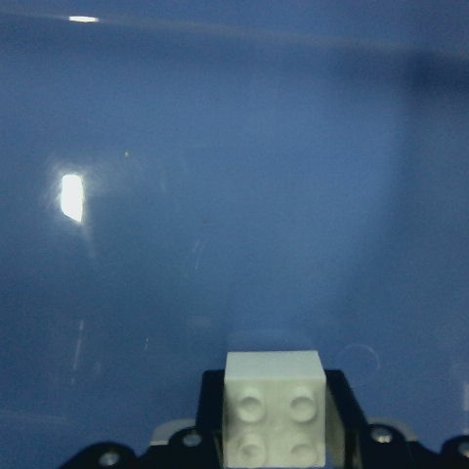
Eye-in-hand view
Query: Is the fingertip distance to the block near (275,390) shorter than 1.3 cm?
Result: no
